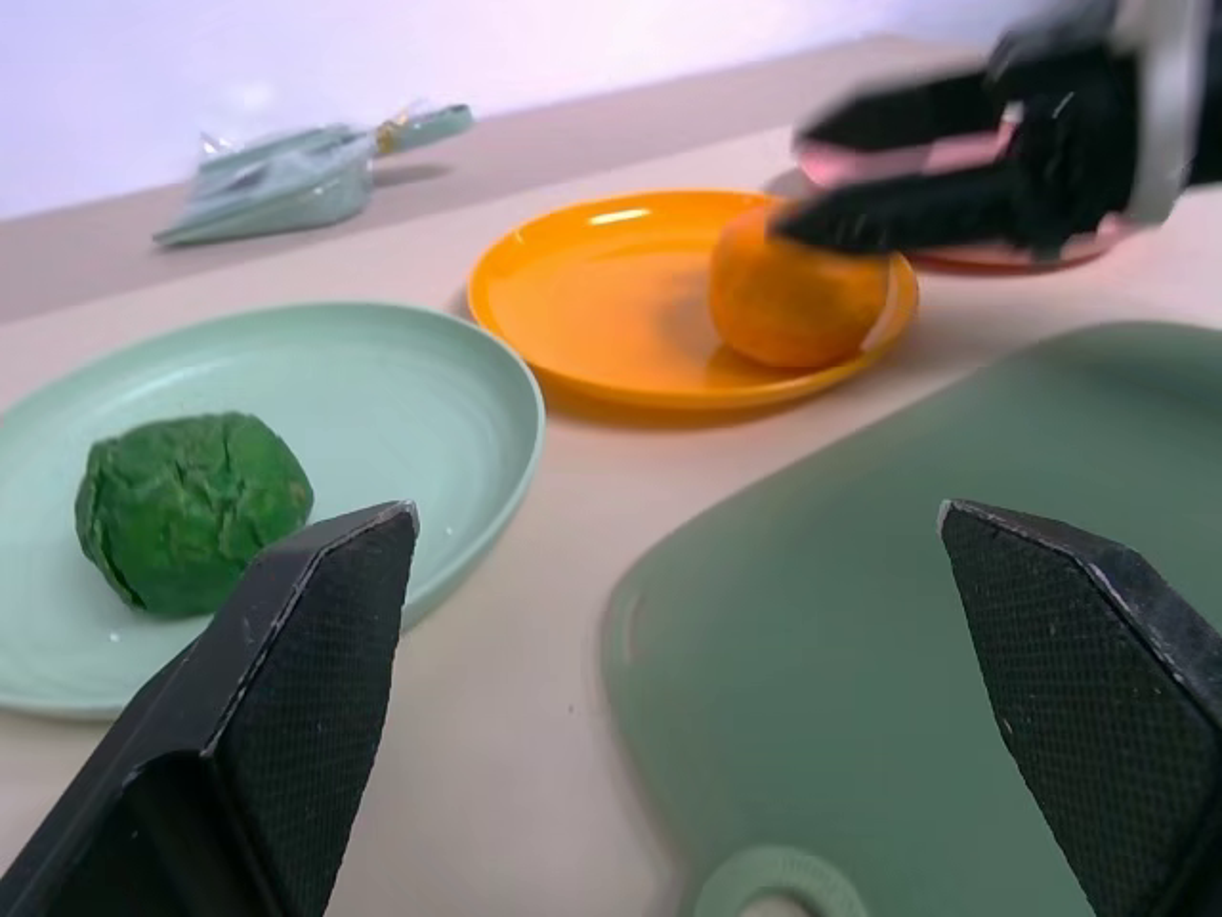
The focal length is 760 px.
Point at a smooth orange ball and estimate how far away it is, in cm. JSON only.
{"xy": [793, 291], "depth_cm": 27.4}
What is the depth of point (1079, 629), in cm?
7.2
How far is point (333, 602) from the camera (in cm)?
7.5
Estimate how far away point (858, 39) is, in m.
0.834
